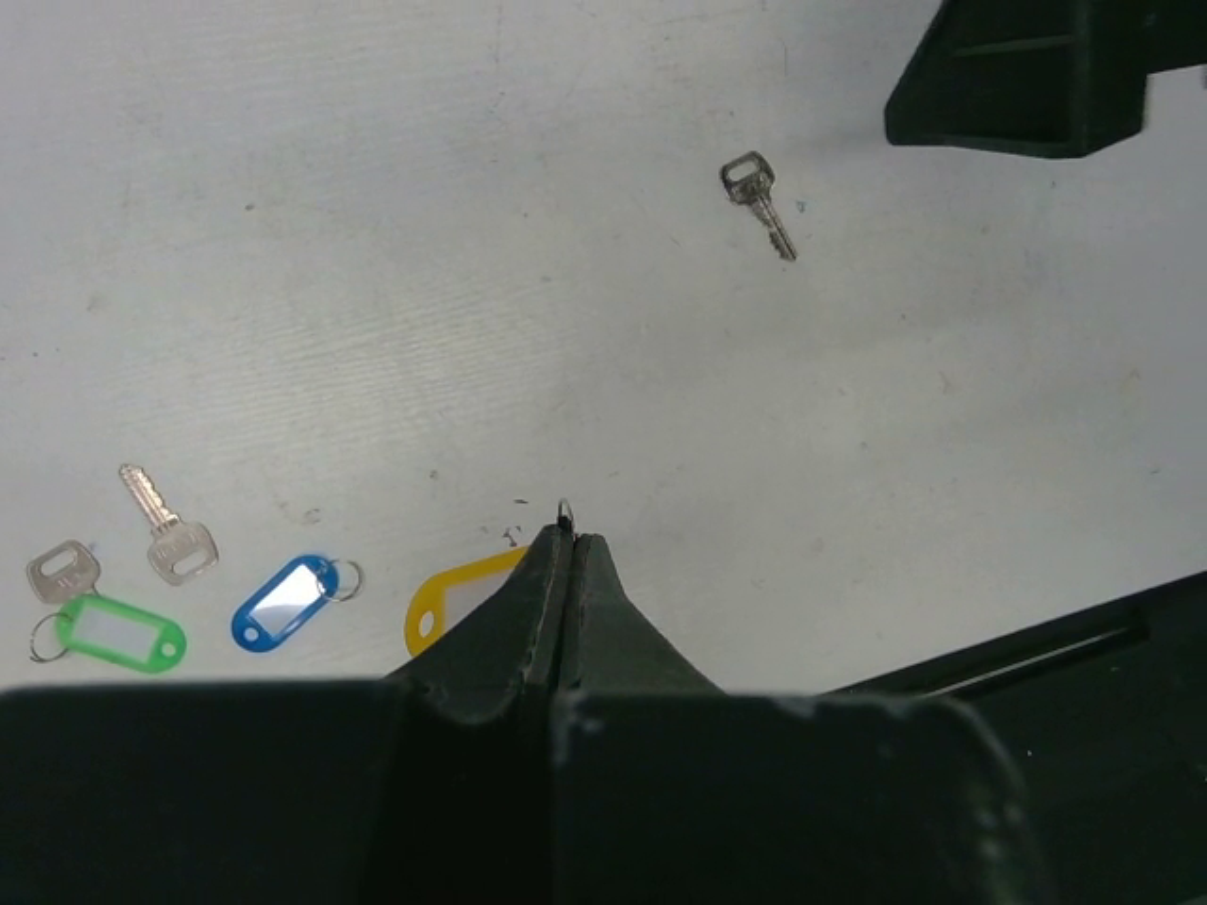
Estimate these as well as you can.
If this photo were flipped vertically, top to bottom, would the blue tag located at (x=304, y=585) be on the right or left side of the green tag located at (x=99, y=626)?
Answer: Right
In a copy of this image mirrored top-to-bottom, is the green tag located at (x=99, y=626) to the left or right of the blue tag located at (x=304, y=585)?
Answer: Left
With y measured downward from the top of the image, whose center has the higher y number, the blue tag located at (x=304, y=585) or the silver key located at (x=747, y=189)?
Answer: The blue tag
